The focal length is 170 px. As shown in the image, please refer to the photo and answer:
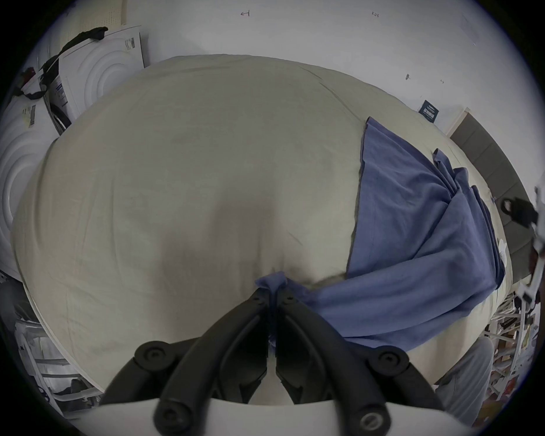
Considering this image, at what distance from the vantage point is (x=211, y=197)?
133 millimetres

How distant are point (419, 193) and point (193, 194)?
0.300 m

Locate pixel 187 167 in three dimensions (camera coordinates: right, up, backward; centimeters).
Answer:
(-8.3, 5.0, -14.5)

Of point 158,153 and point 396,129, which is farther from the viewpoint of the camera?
point 396,129

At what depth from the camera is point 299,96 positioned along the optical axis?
260 mm

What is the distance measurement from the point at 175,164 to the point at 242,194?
3.17 inches

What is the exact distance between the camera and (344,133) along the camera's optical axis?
0.215 m

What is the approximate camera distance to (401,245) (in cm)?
15.3

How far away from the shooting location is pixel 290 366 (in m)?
0.069

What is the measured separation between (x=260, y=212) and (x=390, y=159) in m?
0.232

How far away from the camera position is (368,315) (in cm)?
11.8

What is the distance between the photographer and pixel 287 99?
0.244 m

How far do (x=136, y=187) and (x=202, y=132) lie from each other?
98 millimetres

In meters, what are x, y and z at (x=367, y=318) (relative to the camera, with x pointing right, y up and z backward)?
(0.087, -0.092, -0.117)

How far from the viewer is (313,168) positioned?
0.165 metres

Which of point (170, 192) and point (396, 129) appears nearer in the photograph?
point (170, 192)

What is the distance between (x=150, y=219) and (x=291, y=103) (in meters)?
0.268

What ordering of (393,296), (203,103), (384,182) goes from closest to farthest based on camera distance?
(393,296)
(384,182)
(203,103)

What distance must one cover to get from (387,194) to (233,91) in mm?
302

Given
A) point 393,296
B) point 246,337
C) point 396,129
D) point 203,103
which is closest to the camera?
point 246,337

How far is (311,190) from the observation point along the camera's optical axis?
151 millimetres

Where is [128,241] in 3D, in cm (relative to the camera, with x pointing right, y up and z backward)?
(-12.1, -1.9, -10.4)

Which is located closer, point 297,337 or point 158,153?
point 297,337
